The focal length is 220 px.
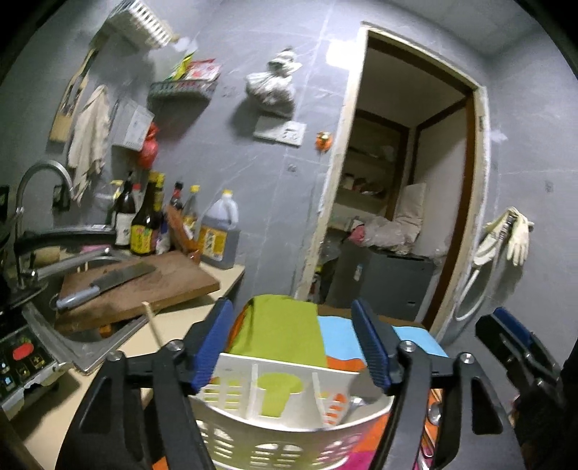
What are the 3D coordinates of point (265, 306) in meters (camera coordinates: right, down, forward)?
(-0.056, 0.143, 0.497)

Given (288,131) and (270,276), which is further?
(270,276)

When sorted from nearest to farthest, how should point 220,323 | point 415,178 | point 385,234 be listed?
1. point 220,323
2. point 385,234
3. point 415,178

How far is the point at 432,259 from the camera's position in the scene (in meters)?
1.197

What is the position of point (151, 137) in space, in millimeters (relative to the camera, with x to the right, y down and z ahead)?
(-515, -397, 636)

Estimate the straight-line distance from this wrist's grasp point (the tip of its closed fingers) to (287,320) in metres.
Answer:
0.353

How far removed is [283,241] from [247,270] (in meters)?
0.170

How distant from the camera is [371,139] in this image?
189.9 cm

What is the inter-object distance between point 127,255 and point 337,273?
135.1 centimetres

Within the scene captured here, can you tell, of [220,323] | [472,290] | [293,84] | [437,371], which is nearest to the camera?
[437,371]

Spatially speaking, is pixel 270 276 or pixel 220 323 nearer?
pixel 220 323

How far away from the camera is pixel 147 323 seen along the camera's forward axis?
1.043 ft

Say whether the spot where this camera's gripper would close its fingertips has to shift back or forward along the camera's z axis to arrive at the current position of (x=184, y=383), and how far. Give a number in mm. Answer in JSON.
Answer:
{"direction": "back", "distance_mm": 71}

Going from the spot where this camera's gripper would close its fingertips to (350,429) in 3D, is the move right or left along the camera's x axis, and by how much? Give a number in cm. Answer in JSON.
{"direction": "right", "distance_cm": 4.5}

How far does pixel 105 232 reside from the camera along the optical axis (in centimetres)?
22.3

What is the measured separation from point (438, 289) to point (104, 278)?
1286mm

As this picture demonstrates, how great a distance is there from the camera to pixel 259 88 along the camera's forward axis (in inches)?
23.24

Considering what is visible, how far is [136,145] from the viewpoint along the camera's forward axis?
1.889 ft

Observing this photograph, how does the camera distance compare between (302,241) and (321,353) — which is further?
(302,241)

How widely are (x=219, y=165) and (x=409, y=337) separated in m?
0.800

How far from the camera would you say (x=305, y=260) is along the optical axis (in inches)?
31.04

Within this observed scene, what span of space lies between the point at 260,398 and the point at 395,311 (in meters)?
1.250

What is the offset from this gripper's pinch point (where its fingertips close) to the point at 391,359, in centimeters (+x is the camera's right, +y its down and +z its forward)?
(3.8, 0.9, -6.1)

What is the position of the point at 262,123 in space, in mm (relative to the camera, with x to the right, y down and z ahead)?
(-97, -424, 693)

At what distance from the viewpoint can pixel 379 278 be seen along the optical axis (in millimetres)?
1154

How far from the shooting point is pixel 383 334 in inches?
3.27

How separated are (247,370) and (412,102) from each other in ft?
7.695
